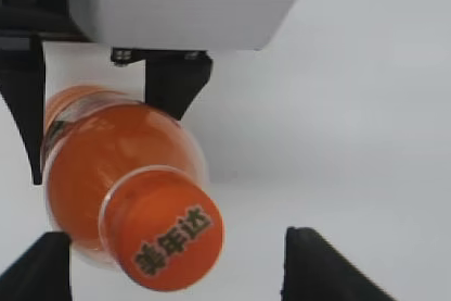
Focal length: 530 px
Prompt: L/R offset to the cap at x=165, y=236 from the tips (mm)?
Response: 4 mm left.

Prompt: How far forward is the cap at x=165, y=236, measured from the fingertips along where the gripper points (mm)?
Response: 18 mm.

